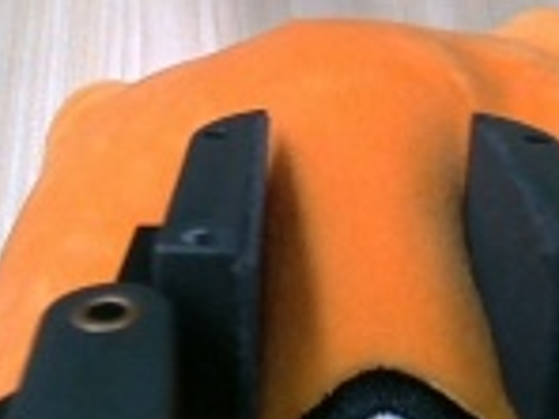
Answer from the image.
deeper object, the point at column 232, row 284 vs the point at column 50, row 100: the point at column 50, row 100
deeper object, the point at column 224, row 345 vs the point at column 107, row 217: the point at column 107, row 217
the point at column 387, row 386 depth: 82 mm
